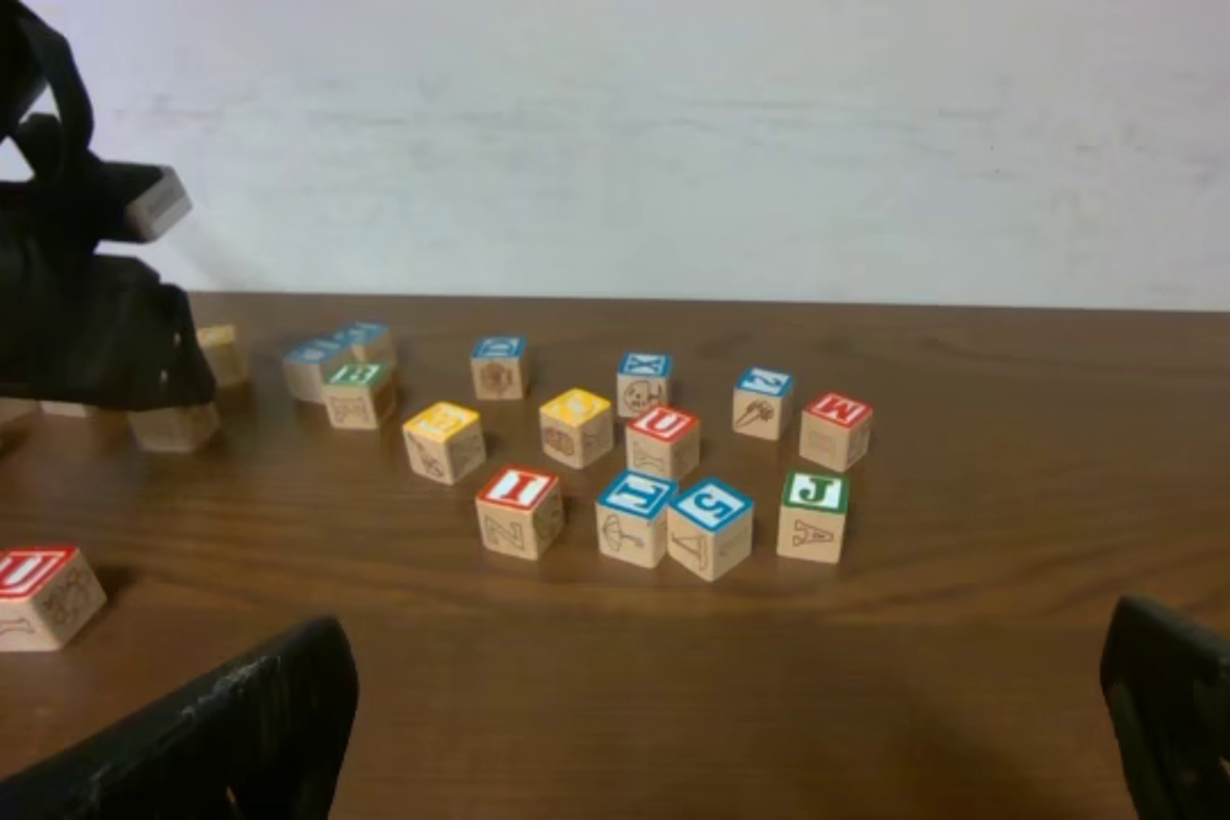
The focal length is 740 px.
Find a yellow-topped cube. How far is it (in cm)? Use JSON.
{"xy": [575, 417], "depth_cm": 40.0}
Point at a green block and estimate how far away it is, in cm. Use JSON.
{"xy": [814, 490], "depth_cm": 34.7}
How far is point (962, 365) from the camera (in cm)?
52.4
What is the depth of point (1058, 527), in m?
0.374
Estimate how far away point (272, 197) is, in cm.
58.1
